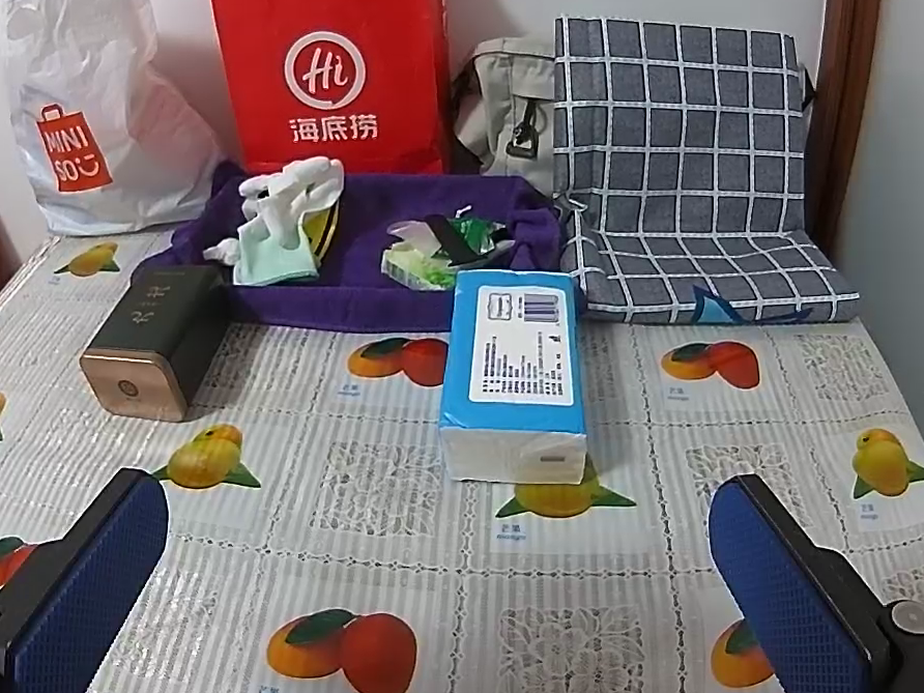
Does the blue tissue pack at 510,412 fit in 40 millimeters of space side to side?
No.
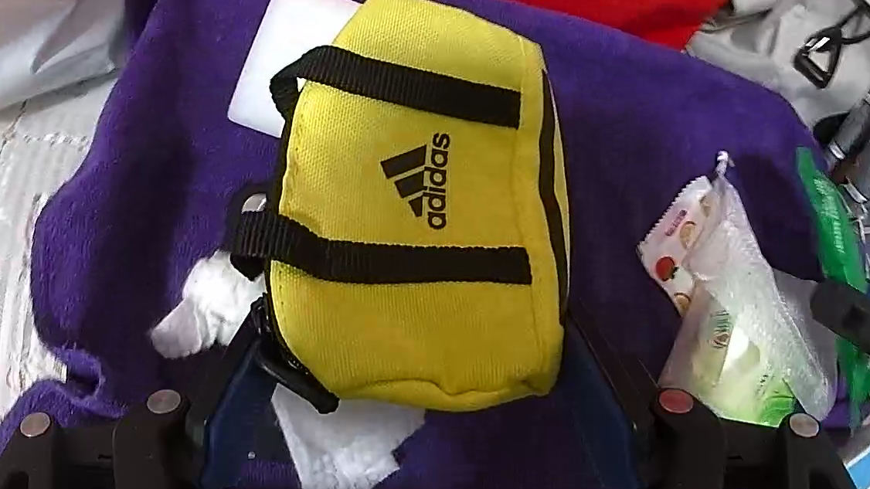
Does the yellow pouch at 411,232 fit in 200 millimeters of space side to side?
Yes.
